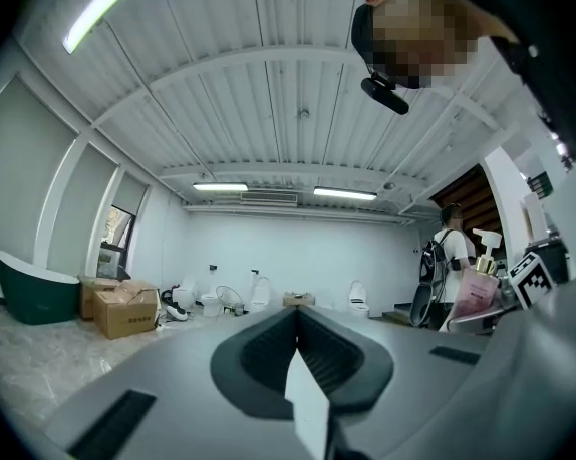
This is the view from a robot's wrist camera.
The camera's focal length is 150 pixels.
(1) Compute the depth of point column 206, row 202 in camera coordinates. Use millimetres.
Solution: 4097 millimetres
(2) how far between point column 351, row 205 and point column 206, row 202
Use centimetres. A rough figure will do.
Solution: 405 centimetres
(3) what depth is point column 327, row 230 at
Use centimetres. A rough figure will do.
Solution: 376 centimetres
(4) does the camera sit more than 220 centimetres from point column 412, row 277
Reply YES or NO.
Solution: YES
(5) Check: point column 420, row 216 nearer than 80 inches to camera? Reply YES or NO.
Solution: NO
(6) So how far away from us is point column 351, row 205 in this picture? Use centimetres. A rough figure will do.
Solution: 373 centimetres
